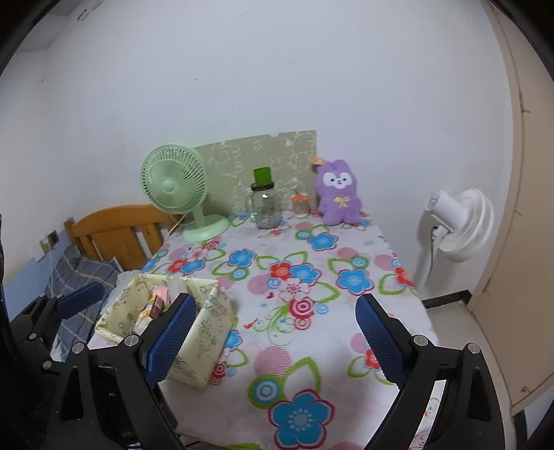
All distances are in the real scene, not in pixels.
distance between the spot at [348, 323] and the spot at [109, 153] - 1090mm
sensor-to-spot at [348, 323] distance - 331mm
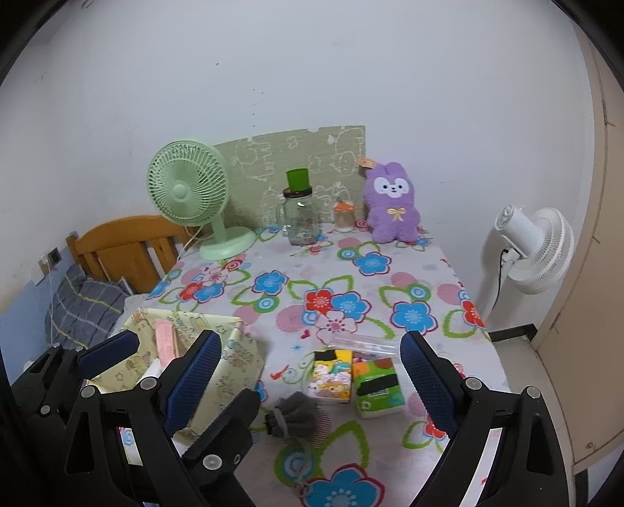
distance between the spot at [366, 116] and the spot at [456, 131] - 272mm
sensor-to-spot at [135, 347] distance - 133mm
